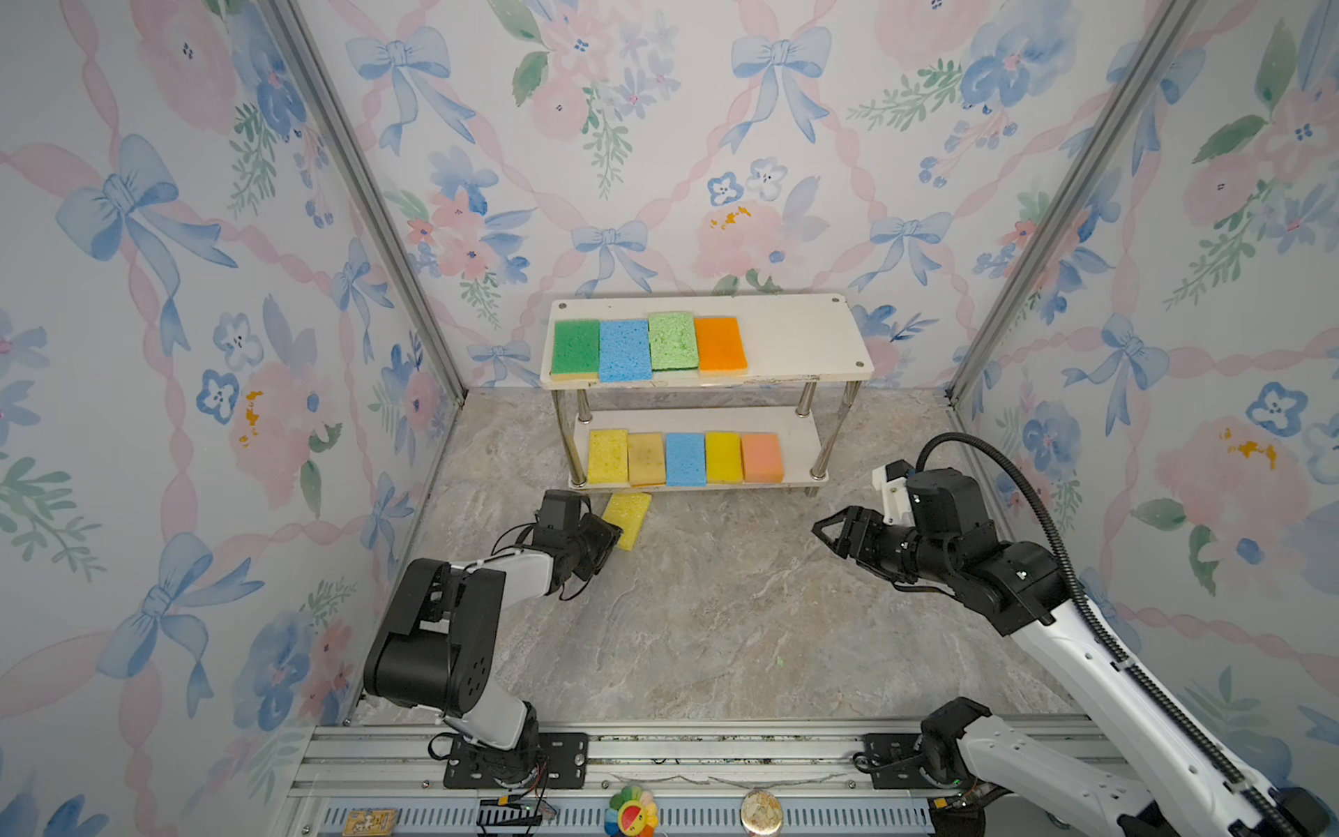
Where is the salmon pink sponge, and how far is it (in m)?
(762, 454), 1.012 m
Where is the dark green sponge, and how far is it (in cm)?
(575, 351), 77.0 cm
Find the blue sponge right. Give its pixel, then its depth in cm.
(685, 453), 101.9 cm
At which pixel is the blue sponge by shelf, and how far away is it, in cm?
(625, 350), 78.2 cm
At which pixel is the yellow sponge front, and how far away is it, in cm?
(724, 462), 100.1 cm
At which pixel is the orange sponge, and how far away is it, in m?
(721, 351), 0.778 m
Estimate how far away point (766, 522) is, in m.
1.016
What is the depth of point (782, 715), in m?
0.798
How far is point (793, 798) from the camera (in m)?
0.731
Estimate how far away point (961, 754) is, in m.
0.638
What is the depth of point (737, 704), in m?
0.807
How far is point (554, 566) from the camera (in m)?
0.694
